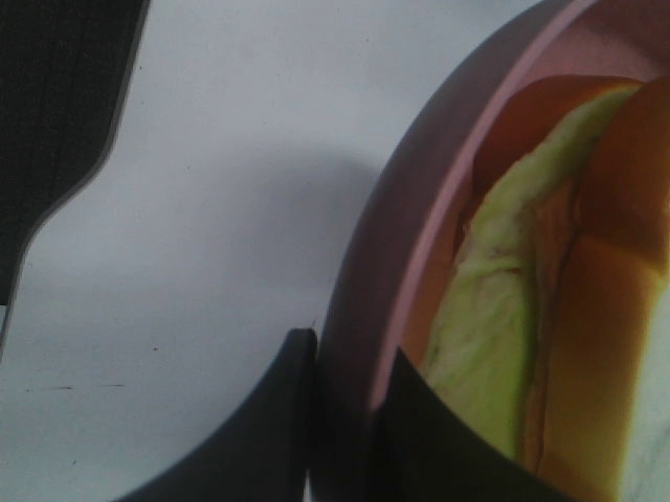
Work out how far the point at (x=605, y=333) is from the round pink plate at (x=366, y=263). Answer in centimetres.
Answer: 5.9 centimetres.
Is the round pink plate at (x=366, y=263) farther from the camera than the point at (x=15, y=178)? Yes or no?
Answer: No.
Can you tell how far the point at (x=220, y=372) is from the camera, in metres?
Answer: 0.304 metres.
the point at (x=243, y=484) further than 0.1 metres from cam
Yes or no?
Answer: No.
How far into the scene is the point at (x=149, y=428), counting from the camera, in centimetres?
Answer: 28.7 centimetres.
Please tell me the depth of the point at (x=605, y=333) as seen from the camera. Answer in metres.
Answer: 0.113 metres.
